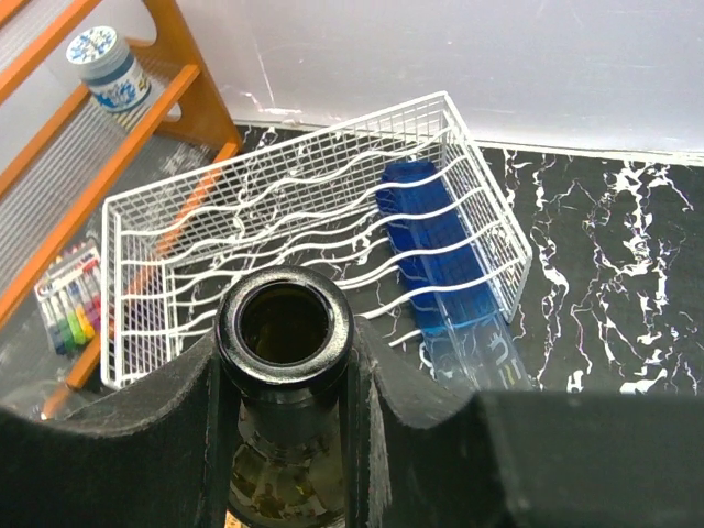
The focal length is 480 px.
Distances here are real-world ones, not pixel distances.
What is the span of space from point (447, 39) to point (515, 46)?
0.247 feet

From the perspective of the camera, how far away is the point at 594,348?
489 millimetres

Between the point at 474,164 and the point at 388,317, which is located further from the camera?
the point at 388,317

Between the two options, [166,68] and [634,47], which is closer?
[634,47]

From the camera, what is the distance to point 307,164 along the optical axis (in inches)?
26.10

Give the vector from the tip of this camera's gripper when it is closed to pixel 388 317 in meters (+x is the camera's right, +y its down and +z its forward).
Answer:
(0.058, 0.040, 0.387)

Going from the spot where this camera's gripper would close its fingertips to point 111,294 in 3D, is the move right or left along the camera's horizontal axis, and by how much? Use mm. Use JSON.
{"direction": "left", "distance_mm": 215}

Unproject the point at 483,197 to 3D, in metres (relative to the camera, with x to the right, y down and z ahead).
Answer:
(0.122, -0.062, 0.454)

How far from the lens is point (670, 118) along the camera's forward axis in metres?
0.57

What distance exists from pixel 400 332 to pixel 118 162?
13.98 inches

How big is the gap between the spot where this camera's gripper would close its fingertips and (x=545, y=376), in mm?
403

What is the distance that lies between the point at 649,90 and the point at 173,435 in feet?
2.06

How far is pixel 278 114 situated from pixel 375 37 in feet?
0.67

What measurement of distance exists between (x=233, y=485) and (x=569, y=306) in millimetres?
462

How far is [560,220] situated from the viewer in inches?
22.25

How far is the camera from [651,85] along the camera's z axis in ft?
1.77

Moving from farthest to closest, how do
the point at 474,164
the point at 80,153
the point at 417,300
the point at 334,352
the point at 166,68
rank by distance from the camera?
the point at 80,153 > the point at 166,68 > the point at 417,300 > the point at 474,164 > the point at 334,352

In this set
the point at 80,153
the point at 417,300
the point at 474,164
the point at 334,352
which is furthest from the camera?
the point at 80,153

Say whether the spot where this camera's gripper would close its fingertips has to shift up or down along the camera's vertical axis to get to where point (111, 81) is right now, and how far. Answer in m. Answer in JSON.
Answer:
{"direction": "up", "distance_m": 0.220}

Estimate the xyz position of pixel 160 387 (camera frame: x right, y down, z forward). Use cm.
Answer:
(-3.5, 2.3, 8.4)

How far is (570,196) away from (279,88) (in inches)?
16.28

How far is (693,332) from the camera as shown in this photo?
0.48 meters

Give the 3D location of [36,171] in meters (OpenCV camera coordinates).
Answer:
(-0.399, -0.118, 0.574)

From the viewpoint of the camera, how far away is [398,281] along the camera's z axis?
0.55 m

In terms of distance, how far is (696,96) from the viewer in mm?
537

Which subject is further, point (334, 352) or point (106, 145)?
point (106, 145)

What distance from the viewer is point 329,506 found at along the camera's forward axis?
5.23 inches
